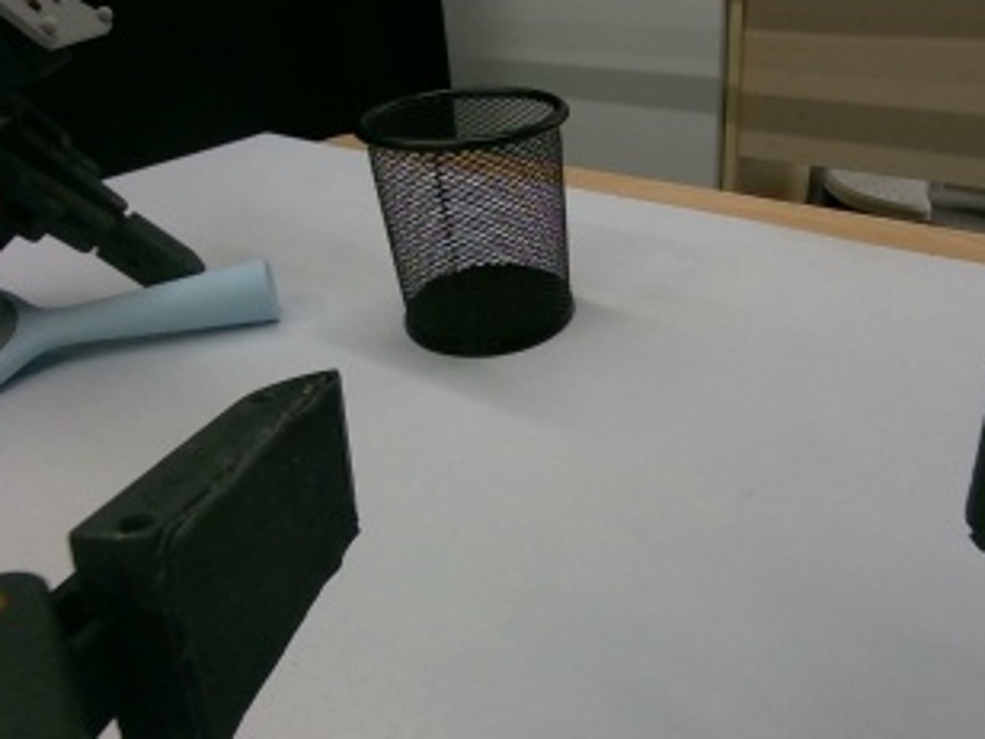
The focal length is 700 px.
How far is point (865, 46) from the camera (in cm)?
126.6
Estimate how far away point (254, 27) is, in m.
1.38
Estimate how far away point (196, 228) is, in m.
0.46
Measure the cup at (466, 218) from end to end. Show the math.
True size ≈ 12.4 cm
Opposite edges: (462, 91), (471, 353)
Size in the image = √((471 − 462)² + (353 − 91)²) = 262 px
